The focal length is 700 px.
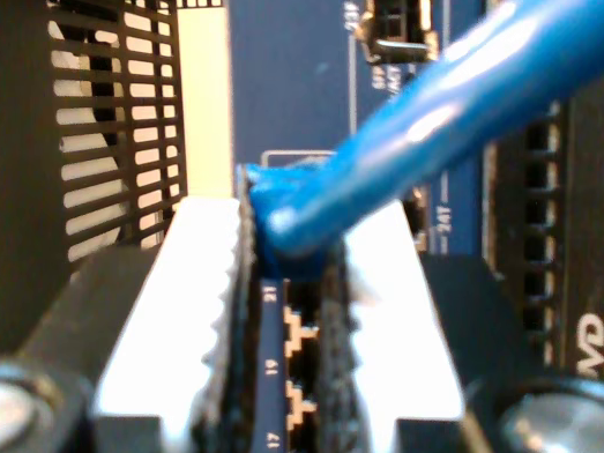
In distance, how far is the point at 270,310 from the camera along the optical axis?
0.434 ft

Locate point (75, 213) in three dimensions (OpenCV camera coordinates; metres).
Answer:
(-0.123, -0.007, 0.385)

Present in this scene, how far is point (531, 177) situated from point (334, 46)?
4.0 centimetres

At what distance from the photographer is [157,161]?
504 millimetres

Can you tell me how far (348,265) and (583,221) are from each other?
43mm

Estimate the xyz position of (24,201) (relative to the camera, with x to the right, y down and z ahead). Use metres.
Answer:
(-0.132, -0.012, 0.339)

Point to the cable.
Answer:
(486, 76)

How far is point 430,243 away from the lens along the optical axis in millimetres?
126

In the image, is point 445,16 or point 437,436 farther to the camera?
point 445,16

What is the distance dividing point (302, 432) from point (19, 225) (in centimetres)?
24.3

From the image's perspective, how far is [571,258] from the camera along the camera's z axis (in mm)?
110

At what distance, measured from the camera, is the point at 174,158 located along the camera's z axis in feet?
1.764

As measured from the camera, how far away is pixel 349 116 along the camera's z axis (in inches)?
4.85

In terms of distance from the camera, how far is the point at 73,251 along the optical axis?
382 millimetres

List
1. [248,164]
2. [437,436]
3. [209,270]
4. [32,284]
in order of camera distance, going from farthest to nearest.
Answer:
[32,284], [248,164], [209,270], [437,436]

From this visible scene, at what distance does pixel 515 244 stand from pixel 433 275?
30 mm

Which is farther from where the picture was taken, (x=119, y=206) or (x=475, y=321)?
(x=119, y=206)

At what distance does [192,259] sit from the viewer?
90 millimetres
